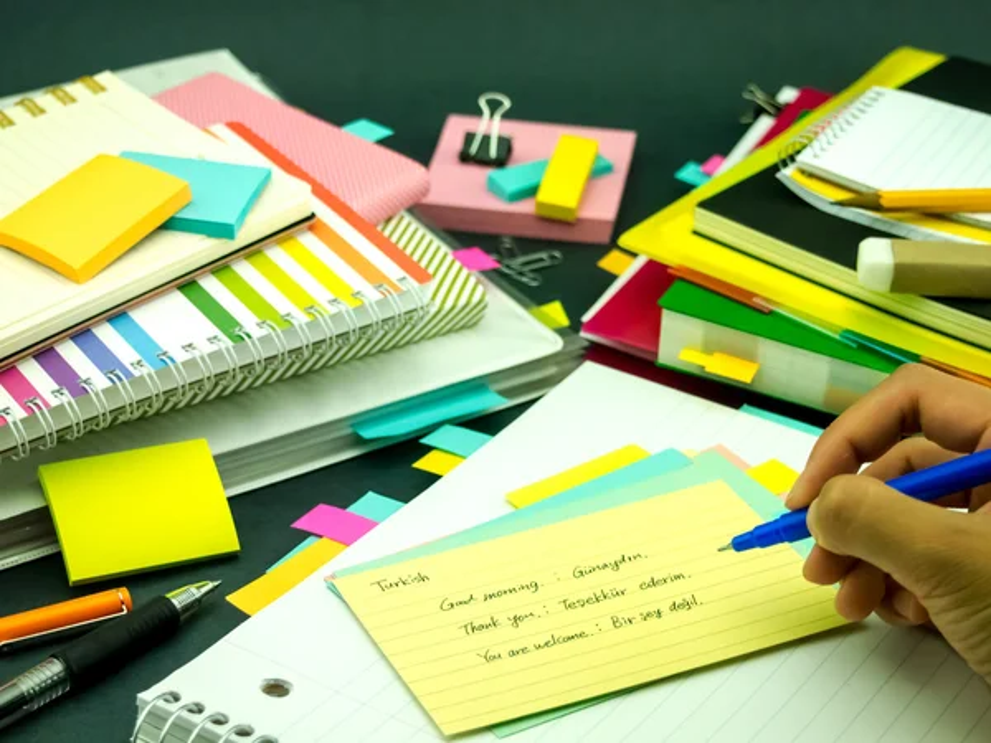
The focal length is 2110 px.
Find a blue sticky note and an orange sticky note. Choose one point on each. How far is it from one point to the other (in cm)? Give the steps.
Blue sticky note: pixel (428, 411), depth ≈ 65.4 cm
Orange sticky note: pixel (284, 577), depth ≈ 59.5 cm
Offset in the image plane ≈ 6.0 cm
Depth offset = 65.4 - 59.5 = 5.9 cm
Total distance = √(offset in the image plane² + depth offset²) = √(6.0² + 5.9²) = 8.4 cm
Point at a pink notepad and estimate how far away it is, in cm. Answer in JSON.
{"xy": [308, 146], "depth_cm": 74.4}
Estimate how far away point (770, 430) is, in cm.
62.9
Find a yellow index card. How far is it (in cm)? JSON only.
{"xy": [587, 606], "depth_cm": 55.9}
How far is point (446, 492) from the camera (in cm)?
60.5
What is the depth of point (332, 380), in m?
0.655
